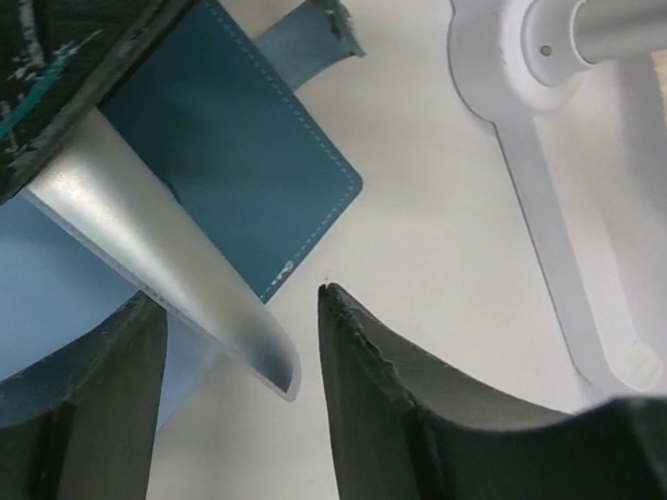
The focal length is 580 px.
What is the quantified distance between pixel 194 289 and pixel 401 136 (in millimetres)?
135

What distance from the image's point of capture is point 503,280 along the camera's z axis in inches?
11.06

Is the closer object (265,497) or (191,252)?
(191,252)

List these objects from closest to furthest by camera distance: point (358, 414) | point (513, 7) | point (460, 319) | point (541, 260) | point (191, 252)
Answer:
1. point (358, 414)
2. point (191, 252)
3. point (513, 7)
4. point (460, 319)
5. point (541, 260)

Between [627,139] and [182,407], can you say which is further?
[627,139]

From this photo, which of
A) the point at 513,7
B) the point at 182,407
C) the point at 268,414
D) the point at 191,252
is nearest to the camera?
the point at 191,252

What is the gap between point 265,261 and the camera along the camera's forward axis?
186 mm

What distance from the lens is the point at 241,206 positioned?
179mm

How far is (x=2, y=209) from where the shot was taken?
0.133 meters

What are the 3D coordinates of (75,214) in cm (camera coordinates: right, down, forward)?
(-5.2, -0.7, 11.1)

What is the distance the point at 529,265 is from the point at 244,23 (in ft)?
0.591

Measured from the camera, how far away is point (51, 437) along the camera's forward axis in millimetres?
61

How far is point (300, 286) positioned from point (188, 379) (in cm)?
5.3

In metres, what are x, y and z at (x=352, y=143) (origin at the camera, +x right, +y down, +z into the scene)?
(0.007, -0.040, 0.220)

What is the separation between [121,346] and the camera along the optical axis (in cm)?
9.6

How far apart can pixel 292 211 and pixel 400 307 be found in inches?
2.89

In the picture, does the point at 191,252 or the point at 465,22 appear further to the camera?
the point at 465,22

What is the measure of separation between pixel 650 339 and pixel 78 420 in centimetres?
37.1

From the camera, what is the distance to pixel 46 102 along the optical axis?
9.4 cm

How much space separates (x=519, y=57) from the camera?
23.7cm

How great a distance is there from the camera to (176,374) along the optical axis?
0.568ft

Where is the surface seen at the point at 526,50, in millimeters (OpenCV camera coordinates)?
(74, -78, 236)
